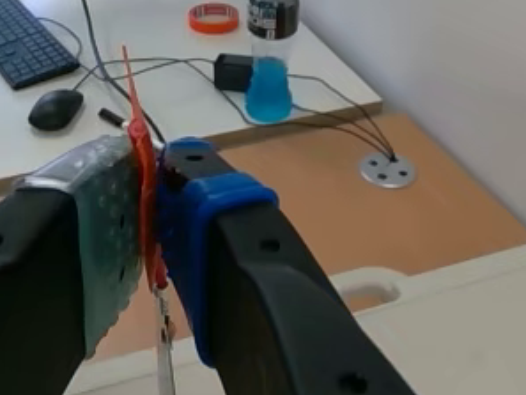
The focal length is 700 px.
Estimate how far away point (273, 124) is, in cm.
99.2
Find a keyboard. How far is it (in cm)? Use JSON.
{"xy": [9, 36], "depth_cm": 117.8}
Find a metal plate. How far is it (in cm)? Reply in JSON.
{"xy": [379, 170], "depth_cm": 92.2}
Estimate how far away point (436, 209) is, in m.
0.860
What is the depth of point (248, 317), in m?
0.084
